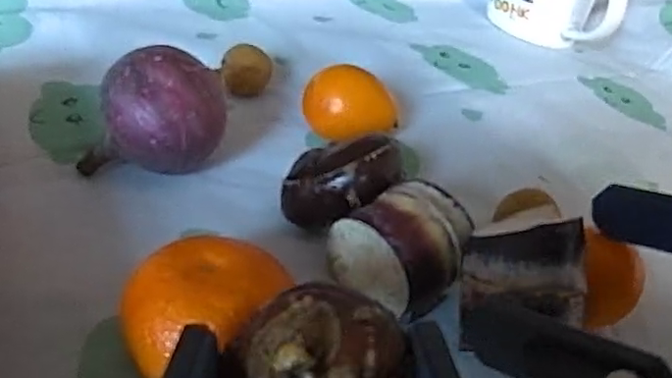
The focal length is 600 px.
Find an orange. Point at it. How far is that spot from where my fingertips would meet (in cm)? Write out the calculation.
Where the fingertips would meet: at (308, 346), depth ≈ 13.1 cm
Orange: at (210, 282), depth ≈ 14.4 cm
Ahead = object depth - fingertip depth = 14.4 - 13.1 = 1.3 cm
Right of the fingertips ≈ -2.4 cm
Down from the fingertips ≈ -1.2 cm
Distance = √(ahead² + right² + down²) = √(1.3² + (-2.4)² + (-1.2)²) = 3.0 cm
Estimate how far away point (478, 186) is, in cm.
25.0
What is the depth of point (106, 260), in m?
0.190
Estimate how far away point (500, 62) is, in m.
0.361
